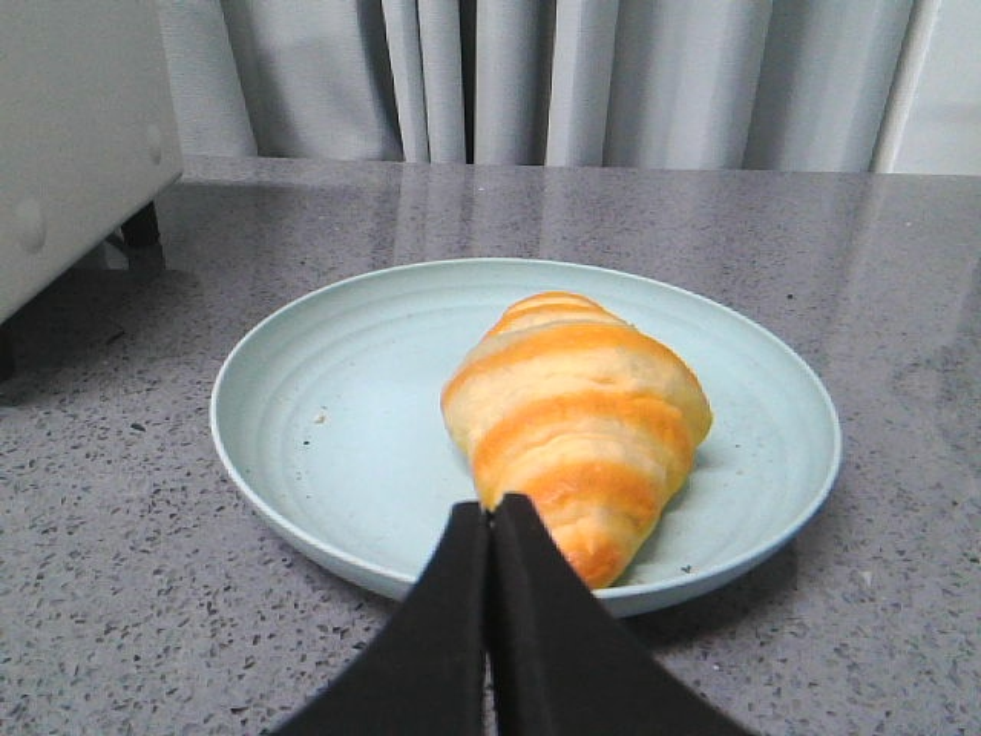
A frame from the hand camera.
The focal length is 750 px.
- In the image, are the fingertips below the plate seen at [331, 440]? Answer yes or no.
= Yes
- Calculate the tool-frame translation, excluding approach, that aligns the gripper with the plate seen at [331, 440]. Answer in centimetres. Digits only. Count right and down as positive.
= -5.5, 4.8
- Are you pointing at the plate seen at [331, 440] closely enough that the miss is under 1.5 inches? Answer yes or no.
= No
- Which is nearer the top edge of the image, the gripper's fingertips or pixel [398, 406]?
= Pixel [398, 406]
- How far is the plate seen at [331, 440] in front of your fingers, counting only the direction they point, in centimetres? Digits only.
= 13.3
